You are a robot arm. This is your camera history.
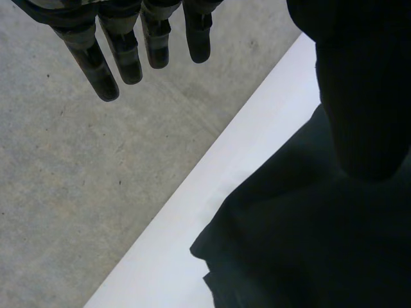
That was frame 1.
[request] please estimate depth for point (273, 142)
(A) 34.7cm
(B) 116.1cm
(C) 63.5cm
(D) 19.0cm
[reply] A
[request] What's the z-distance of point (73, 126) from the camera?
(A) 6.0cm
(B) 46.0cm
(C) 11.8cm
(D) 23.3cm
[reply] B
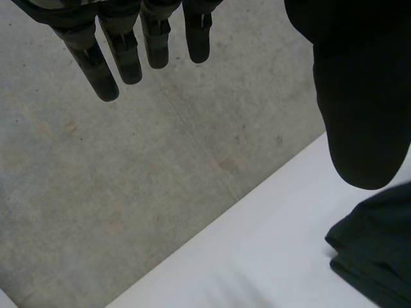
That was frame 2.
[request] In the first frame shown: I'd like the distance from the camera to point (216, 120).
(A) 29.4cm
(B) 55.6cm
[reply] B
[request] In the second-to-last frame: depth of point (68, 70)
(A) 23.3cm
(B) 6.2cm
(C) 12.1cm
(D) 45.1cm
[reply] D
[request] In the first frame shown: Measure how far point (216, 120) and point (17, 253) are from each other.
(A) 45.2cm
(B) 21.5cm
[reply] A
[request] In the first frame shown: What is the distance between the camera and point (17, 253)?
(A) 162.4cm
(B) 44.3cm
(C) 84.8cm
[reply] B
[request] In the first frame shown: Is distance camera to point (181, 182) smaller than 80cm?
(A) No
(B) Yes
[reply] B
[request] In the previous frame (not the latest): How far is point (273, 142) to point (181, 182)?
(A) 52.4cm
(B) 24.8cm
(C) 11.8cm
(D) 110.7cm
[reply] B
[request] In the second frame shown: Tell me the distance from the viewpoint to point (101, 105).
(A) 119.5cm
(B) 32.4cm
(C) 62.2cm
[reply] C
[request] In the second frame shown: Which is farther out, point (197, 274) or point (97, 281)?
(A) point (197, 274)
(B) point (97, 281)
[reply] B
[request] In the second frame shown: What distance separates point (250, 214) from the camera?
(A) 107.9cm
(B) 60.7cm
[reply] B
